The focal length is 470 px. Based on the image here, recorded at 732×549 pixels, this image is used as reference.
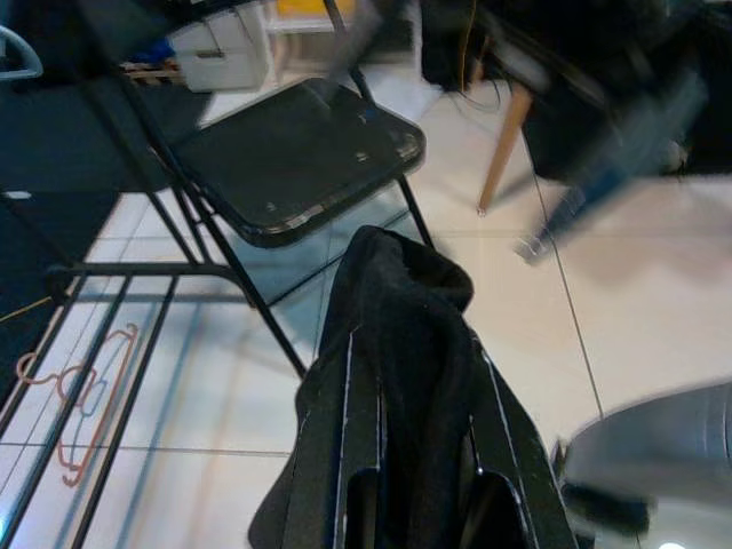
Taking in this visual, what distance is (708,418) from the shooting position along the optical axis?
342 mm

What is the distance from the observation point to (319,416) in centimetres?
7.3

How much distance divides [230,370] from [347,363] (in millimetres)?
908

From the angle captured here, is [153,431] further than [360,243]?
Yes

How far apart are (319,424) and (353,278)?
5.3 cm

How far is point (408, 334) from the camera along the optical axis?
80 mm

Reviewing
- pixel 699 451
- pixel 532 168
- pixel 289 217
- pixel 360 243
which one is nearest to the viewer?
pixel 360 243

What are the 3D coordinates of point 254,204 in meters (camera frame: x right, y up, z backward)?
(-0.171, 0.100, -0.685)

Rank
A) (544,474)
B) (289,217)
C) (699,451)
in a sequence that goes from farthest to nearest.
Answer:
(289,217) → (699,451) → (544,474)

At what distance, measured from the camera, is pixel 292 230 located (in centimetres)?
66.5

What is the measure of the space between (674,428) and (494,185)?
2.749ft

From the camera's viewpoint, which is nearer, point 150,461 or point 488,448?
point 488,448

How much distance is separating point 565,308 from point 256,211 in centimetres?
65.8

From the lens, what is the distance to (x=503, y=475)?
0.215 ft

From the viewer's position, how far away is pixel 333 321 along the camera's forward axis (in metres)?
0.12

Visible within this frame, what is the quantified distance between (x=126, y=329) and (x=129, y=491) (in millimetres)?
348

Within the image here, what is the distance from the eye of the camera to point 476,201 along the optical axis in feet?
3.85

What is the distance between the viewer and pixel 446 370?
7.6cm

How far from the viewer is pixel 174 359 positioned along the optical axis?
3.134 ft

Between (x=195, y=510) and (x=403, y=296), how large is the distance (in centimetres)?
85.2

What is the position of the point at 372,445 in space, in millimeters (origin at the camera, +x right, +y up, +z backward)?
(0, -25, -67)

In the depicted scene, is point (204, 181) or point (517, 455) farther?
point (204, 181)

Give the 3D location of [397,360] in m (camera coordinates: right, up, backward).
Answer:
(0.004, -0.015, -0.078)
